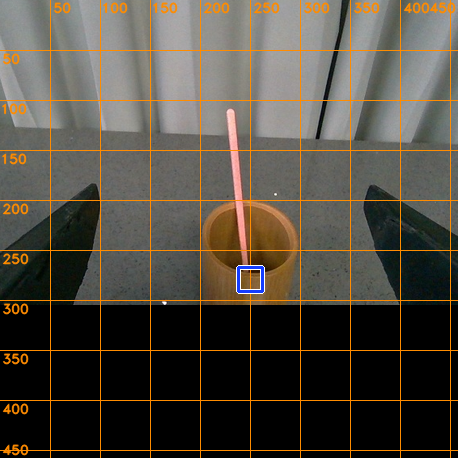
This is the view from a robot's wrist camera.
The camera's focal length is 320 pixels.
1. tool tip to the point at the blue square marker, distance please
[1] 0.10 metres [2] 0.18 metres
2
